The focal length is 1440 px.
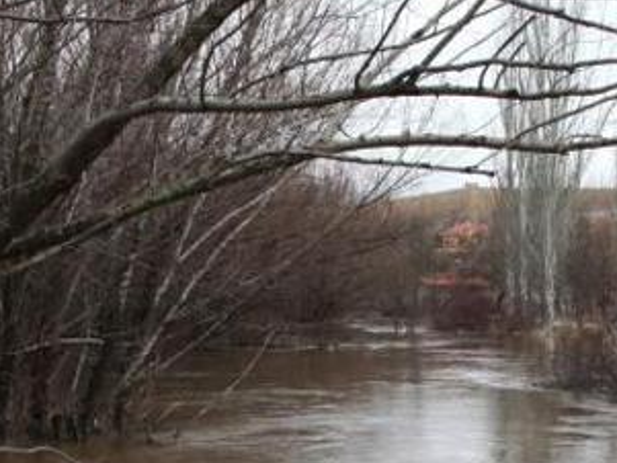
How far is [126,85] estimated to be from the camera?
989 centimetres

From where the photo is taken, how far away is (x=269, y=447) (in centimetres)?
1430

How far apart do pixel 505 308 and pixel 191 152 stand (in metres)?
31.6

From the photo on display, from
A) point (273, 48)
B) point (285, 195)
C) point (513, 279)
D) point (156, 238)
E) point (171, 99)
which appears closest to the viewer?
point (171, 99)

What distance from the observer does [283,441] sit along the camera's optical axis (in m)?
14.8

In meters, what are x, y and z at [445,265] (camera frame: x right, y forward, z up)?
(4.35, 46.28, -1.06)

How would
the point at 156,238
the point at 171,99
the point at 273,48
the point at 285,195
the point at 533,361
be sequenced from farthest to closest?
the point at 533,361 → the point at 285,195 → the point at 156,238 → the point at 273,48 → the point at 171,99

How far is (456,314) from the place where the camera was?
41.0 meters

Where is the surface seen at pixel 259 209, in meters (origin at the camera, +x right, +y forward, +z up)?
(-0.46, 13.46, 0.20)

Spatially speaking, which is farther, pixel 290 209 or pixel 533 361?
pixel 533 361

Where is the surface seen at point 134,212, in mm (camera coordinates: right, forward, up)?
(-679, 5595, 76)

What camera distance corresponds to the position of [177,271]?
1411 cm

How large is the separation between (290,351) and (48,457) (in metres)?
17.9

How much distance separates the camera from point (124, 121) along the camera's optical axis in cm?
538

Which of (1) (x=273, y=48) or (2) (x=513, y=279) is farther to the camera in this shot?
(2) (x=513, y=279)

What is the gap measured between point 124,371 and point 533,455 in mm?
4158

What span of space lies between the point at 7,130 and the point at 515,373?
16749 millimetres

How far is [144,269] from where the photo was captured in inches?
535

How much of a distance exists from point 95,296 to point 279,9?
333 centimetres

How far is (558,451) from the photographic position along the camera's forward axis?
47.2ft

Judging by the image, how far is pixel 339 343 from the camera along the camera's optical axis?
3378cm

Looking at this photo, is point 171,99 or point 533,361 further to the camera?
point 533,361

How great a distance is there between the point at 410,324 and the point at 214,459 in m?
27.2
